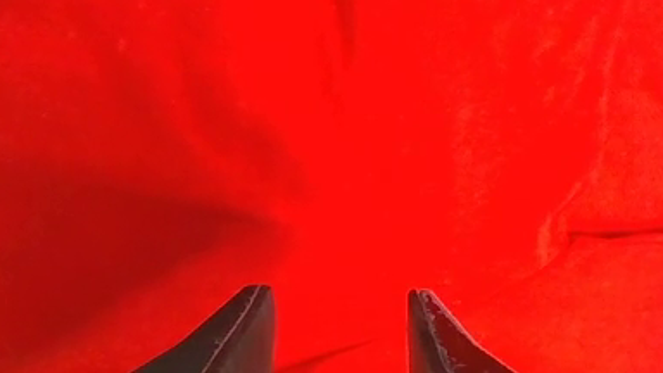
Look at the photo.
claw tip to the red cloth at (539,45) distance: 99mm
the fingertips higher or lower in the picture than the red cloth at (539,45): lower
